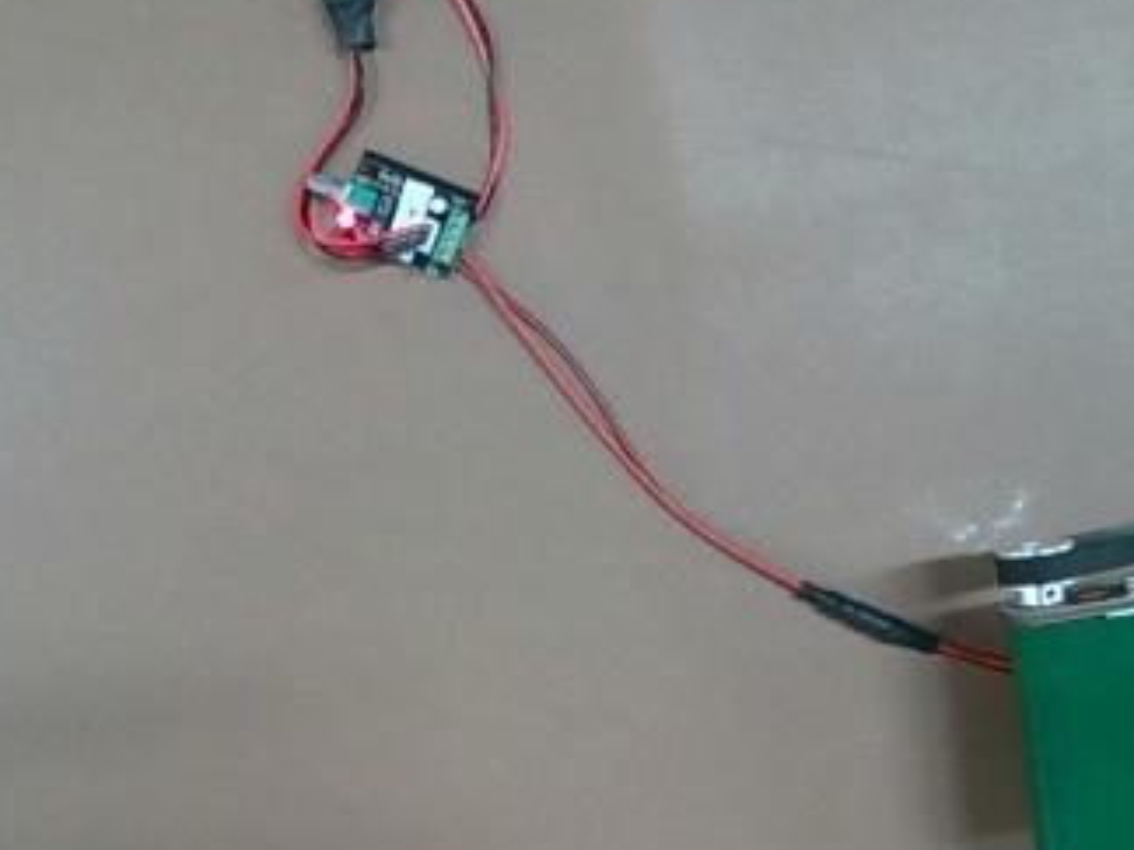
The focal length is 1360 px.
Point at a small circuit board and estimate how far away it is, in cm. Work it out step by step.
Pixel: (397, 197)
Endpoints: (345, 188), (464, 239)
Span in pixels = √((464 - 345)² + (239 - 188)²) = 129 px
Actual span ≈ 5.0 cm
Depth = focal length · actual span / span in pixels = 1360 · 5.0 / 129 = 52.7 cm
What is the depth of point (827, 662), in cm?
55.3
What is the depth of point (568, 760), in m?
0.560
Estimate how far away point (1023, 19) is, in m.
0.521
